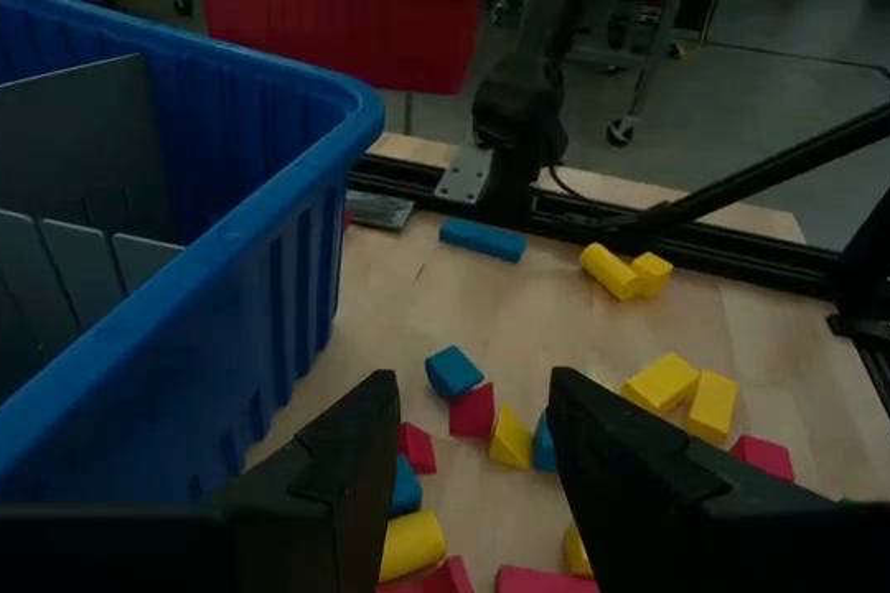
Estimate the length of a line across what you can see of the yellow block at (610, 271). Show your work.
Actual size ≈ 6.7 cm
Opposite edges: (585, 249), (636, 294)
Size in the image = √((636 − 585)² + (294 − 249)²) = 68 px
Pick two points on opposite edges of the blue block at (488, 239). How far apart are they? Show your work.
Actual size ≈ 9.0 cm
Opposite edges: (442, 226), (523, 250)
Size in the image = √((523 − 442)² + (250 − 226)²) = 84 px
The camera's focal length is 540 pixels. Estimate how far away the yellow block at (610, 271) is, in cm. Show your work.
Depth = focal length × actual size / size in the image = 540 × 6.7 / 68 = 53.2 cm
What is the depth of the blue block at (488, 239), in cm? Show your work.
Depth = focal length × actual size / size in the image = 540 × 9.0 / 84 = 57.9 cm
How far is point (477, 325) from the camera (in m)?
0.488
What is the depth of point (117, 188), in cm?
39.7
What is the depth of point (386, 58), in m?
1.057
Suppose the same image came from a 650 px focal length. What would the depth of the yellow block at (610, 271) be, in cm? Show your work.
Depth = focal length × actual size / size in the image = 650 × 6.7 / 68 = 64.0 cm
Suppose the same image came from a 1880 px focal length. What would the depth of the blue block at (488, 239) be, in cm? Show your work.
Depth = focal length × actual size / size in the image = 1880 × 9.0 / 84 = 201.4 cm
